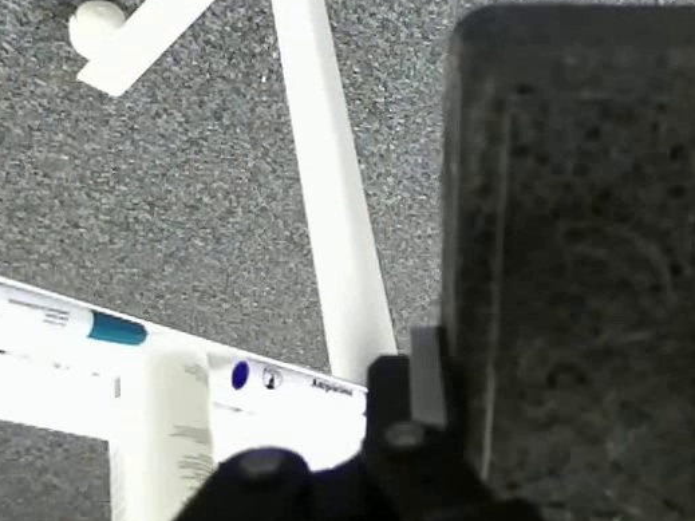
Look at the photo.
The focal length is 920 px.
Give me the range from the camera to the surface at (283, 184). Give it in m. Round it. 1.6 m.
Estimate how far from the lens the surface at (10, 109) is. Give it in m. Round it. 1.4 m.
I'd like to know how much farther the surface at (315, 307) is than the surface at (193, 117) from where the camera is. Give it in m. Round it. 0.5 m.
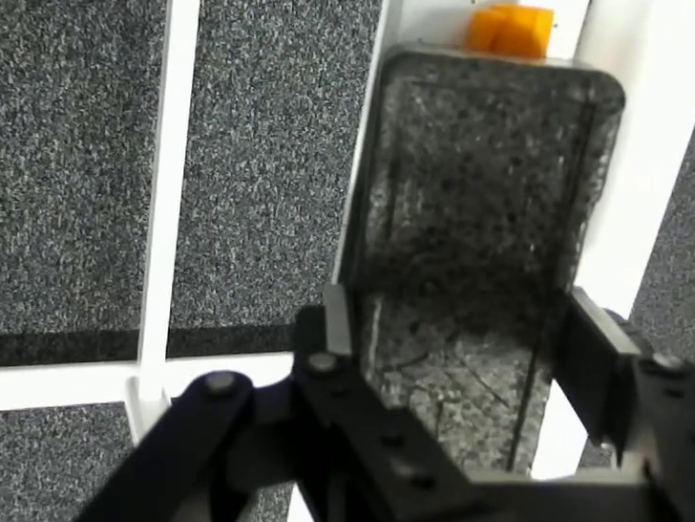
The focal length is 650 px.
Give me the range from the camera to the surface at (648, 288). Give it in m. Round it. 1.5 m.
Estimate how far from the lens the surface at (669, 252) is. Give it in m. Round it. 1.5 m.
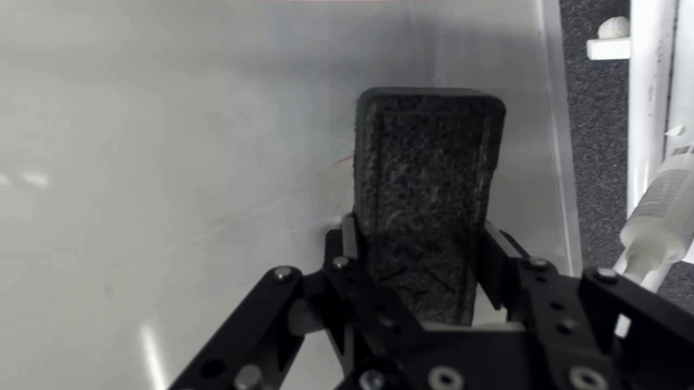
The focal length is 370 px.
Estimate how far from the lens the surface at (671, 183) is. Give it in m. Round it. 0.4 m.
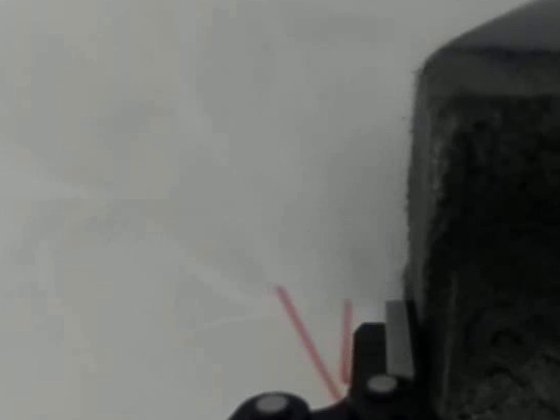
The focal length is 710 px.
Estimate how far from the lens the surface at (468, 101) is. Give it in m. Round it. 0.1 m.
